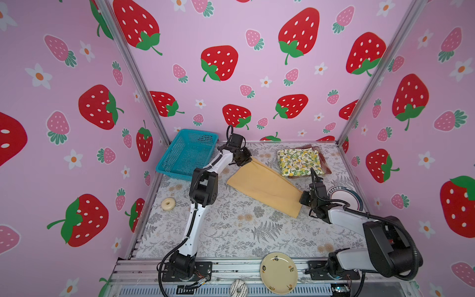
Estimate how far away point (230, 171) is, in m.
1.092
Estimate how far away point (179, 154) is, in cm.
115.5
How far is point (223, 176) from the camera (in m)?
1.073
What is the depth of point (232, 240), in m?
0.837
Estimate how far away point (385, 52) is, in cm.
83.9
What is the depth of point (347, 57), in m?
0.866
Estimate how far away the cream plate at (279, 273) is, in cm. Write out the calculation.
Edge pixels: (260, 273), (298, 273)
Physical span ≈ 15.7 cm
Span in the image = 298 - 260 = 38 px
Focal length ≈ 180 px
Distance from the camera = focal length × physical span / span in the image = 180 × 15.7 / 38 = 74.4 cm
